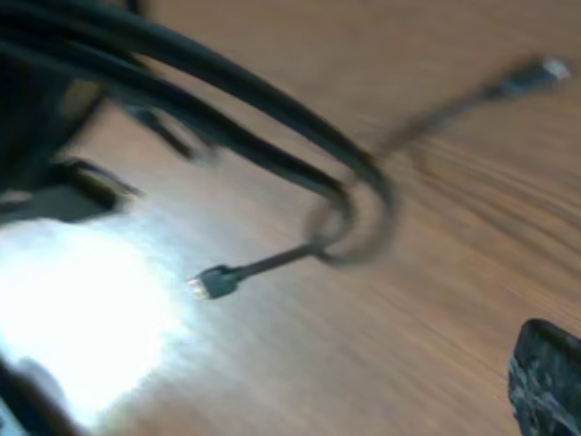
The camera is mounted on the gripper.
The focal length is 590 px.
How far must the fingertips go to be at the small plug at (220, 280)?
0.348 m
